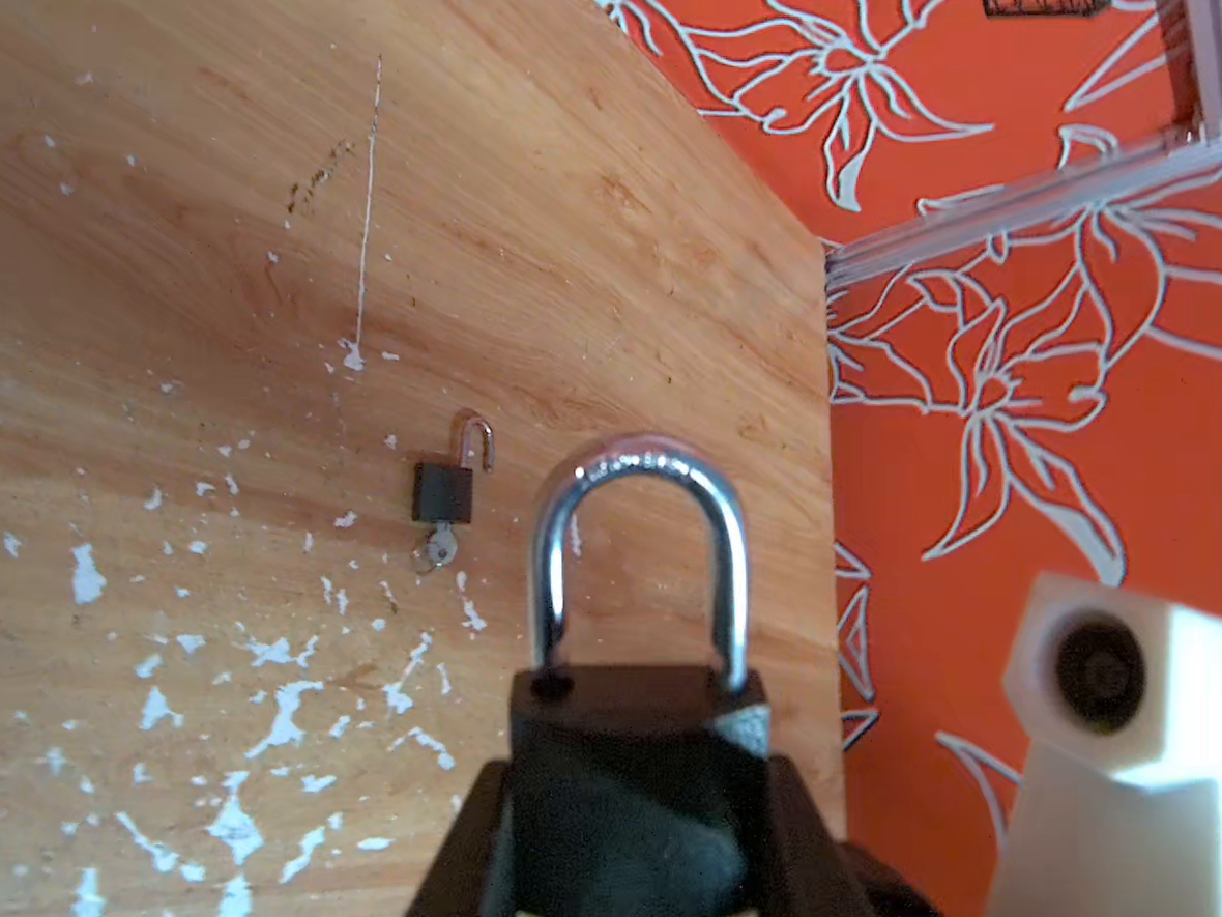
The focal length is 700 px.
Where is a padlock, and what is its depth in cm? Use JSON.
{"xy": [638, 747], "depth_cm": 8.3}
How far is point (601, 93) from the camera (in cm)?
56.9
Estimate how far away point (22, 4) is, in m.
0.278
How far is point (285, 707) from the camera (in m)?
0.303
